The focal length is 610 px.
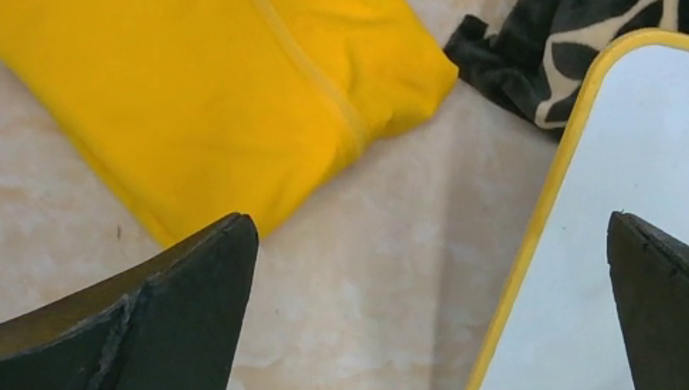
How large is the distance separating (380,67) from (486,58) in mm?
105

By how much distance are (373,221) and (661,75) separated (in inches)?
9.87

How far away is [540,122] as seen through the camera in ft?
1.529

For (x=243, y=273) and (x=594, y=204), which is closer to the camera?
(x=243, y=273)

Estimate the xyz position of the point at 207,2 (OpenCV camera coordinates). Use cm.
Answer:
(-9.2, -13.3, 42.7)

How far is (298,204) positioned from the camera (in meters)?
0.415

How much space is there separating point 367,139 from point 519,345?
7.25 inches

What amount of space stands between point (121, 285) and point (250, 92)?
12.76 inches

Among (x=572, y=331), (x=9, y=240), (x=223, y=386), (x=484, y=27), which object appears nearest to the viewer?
(x=223, y=386)

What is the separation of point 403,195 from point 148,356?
1.209ft

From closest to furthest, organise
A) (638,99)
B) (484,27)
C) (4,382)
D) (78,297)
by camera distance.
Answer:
(4,382) < (78,297) < (638,99) < (484,27)

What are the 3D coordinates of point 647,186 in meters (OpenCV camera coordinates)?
(0.133, -0.003, 0.255)

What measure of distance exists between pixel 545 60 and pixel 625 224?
36.3 centimetres

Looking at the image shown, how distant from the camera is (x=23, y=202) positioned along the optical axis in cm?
41.7

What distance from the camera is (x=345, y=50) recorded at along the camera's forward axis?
43.6 cm

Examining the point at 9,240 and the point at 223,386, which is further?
the point at 9,240

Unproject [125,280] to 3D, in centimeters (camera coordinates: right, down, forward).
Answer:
(-3.5, 1.4, 10.8)

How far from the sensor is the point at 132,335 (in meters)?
0.096

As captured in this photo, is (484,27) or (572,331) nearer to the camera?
(572,331)

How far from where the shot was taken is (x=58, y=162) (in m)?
0.430

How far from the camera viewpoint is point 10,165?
0.425 metres

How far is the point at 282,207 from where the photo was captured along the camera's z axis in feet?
1.338

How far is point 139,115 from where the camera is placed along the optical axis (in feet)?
1.336
